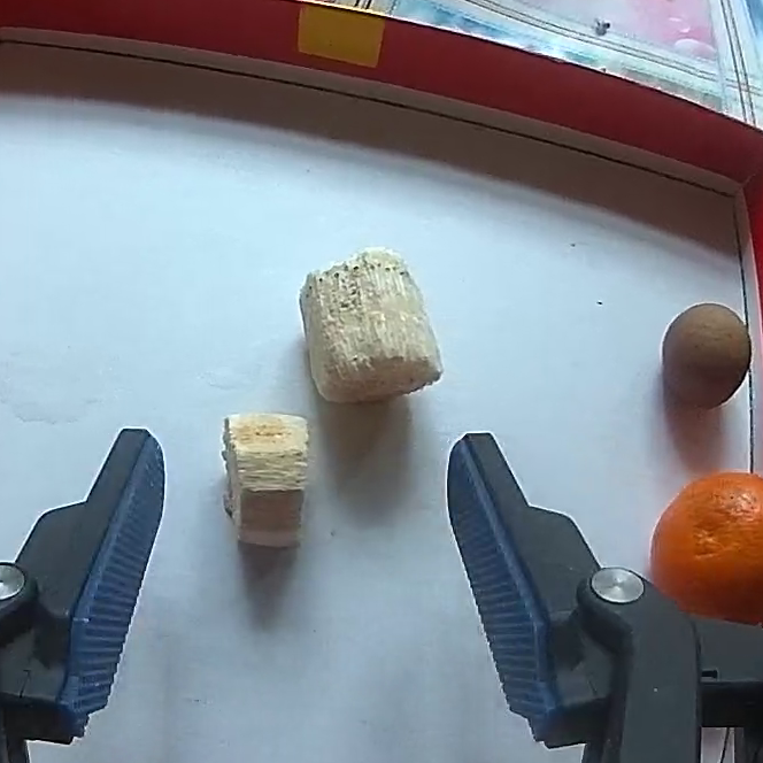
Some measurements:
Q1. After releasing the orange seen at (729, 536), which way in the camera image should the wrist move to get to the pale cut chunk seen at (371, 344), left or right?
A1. left

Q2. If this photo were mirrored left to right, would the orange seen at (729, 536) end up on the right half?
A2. no

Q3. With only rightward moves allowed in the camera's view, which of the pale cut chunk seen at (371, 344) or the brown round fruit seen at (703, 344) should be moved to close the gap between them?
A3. the pale cut chunk

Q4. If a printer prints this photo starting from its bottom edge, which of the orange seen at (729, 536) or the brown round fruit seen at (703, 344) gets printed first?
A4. the orange

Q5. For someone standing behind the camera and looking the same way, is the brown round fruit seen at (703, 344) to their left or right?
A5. right

